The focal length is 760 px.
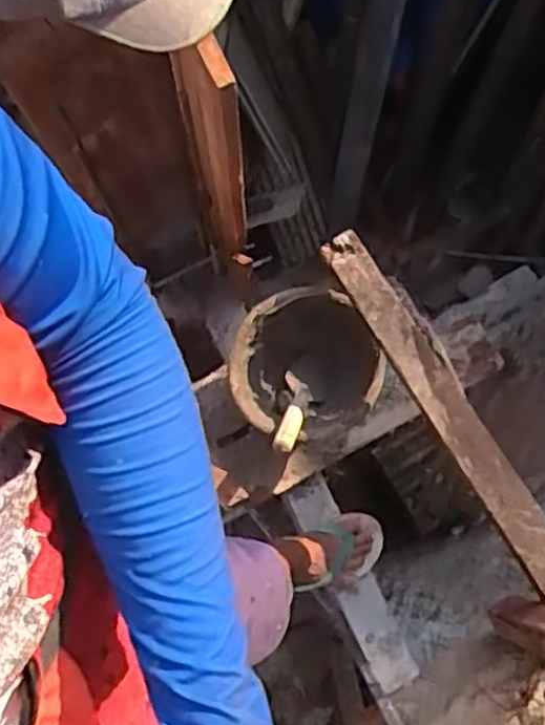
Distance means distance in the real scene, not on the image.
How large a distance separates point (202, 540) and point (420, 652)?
130.1 centimetres

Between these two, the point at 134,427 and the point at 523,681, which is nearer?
the point at 134,427

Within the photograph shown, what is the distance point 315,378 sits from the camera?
1.316 metres

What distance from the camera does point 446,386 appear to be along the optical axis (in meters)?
1.076

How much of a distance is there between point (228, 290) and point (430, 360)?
0.491m

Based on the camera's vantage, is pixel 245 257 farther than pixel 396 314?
Yes

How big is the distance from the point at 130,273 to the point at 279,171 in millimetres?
2482

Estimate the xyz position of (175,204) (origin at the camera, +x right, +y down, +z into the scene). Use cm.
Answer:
(-15.3, -25.1, 117.6)

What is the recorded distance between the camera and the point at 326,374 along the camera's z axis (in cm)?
130.8

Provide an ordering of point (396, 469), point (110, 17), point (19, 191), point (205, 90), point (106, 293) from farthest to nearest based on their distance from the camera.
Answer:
point (396, 469), point (205, 90), point (110, 17), point (106, 293), point (19, 191)

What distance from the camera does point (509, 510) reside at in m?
1.005

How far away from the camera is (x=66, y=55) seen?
771 mm

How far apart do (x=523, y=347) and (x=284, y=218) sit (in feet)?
3.300

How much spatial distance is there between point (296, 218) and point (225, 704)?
8.599ft

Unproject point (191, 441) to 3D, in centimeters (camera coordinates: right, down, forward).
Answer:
(-4.1, 4.0, 38.8)

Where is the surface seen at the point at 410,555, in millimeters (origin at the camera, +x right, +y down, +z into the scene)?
(489, 684, 2752)

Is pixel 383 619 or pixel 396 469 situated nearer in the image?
pixel 383 619

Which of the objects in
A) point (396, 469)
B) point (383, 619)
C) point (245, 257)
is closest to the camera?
point (245, 257)

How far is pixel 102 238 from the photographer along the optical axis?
1.201ft

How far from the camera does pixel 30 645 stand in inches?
14.67

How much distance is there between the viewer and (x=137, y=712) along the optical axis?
0.568m

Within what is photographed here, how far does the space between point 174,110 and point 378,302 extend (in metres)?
0.406

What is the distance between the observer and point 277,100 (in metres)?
2.734
